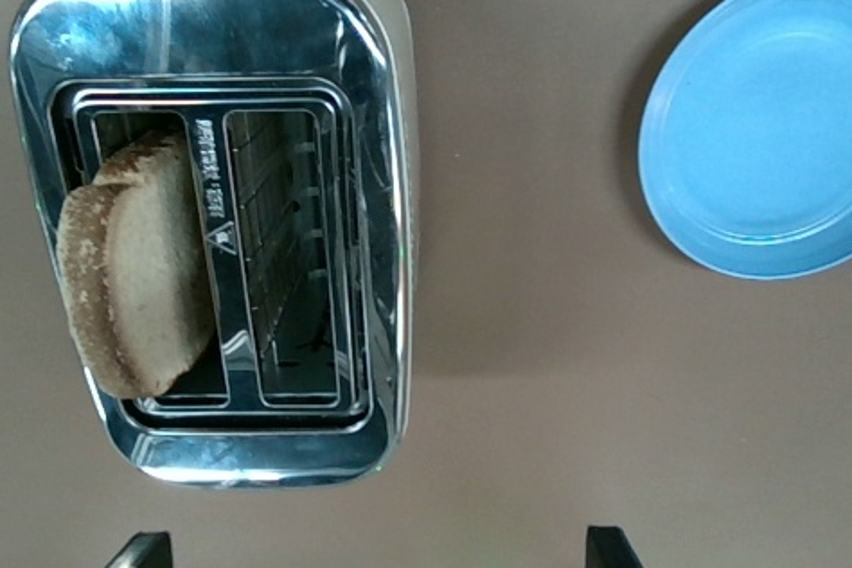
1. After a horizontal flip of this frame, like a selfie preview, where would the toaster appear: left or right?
Right
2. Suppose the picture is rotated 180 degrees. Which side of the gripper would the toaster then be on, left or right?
Right
